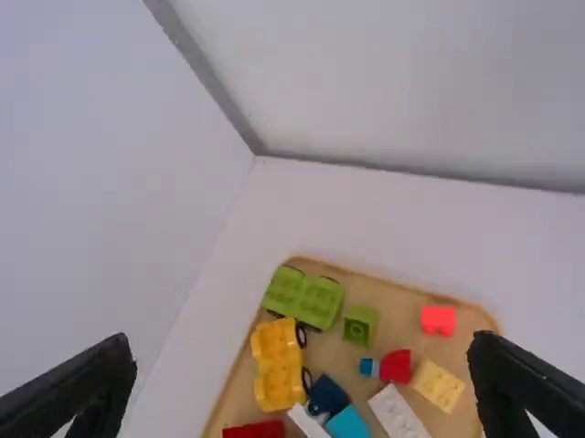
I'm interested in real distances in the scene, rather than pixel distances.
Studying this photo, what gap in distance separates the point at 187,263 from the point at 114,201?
0.478 feet

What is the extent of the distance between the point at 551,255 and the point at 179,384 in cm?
46.6

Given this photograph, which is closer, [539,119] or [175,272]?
[539,119]

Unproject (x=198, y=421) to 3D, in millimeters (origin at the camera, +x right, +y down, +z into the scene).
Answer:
(-122, 238, 424)

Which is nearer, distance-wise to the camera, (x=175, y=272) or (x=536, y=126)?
(x=536, y=126)

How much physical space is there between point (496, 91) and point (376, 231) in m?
0.21

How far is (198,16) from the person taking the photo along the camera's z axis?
1.363 ft

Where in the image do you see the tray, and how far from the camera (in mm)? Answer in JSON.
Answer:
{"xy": [388, 315], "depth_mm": 405}

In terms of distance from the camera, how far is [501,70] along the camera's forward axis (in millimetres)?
337

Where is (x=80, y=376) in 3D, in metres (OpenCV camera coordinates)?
(-0.045, 0.032, 0.072)

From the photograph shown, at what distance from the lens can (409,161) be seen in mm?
505

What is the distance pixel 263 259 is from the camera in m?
0.50

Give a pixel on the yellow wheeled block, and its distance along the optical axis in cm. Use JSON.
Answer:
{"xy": [279, 366], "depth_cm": 39.8}

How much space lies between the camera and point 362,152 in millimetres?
530

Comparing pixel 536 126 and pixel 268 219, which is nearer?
pixel 536 126

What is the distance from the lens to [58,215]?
1.136 feet

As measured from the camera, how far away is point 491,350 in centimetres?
8.4

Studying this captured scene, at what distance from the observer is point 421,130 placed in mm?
445

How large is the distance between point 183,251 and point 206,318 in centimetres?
9.7

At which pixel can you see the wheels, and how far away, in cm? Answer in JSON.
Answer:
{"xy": [302, 335], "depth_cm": 41.6}
